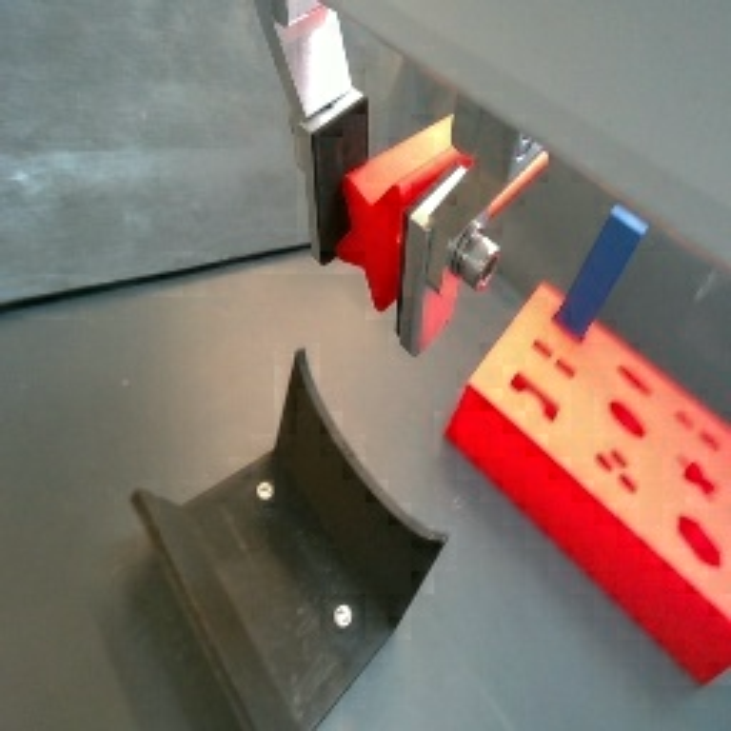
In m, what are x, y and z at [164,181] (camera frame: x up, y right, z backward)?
(0.121, -0.168, -0.386)

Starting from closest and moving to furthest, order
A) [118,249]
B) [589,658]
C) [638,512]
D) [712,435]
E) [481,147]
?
1. [481,147]
2. [589,658]
3. [638,512]
4. [118,249]
5. [712,435]

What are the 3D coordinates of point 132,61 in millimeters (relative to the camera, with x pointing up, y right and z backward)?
(194, -191, -376)

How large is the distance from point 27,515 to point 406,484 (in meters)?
0.239

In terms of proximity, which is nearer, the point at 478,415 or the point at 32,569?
the point at 32,569

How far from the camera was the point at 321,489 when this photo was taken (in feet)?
0.922

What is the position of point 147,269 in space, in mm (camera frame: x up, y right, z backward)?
(60, -176, -371)

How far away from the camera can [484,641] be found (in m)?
0.284

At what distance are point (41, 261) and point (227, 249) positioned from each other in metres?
0.149

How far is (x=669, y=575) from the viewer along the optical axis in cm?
31.1

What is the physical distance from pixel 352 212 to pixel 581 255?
0.509 meters

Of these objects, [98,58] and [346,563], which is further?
[98,58]

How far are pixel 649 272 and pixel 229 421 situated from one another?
482mm

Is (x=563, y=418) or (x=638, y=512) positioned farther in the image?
(x=563, y=418)

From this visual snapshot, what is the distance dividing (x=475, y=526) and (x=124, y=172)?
0.353 metres

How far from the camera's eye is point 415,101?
2.109 ft

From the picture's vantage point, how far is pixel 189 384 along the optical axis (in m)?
0.328

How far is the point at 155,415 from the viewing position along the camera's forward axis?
11.89 inches

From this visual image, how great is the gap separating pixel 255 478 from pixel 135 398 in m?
0.095

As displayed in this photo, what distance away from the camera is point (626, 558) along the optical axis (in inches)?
12.79

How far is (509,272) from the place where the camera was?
2.007ft

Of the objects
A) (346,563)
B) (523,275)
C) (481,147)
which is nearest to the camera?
(481,147)

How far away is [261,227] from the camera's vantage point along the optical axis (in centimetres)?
45.0
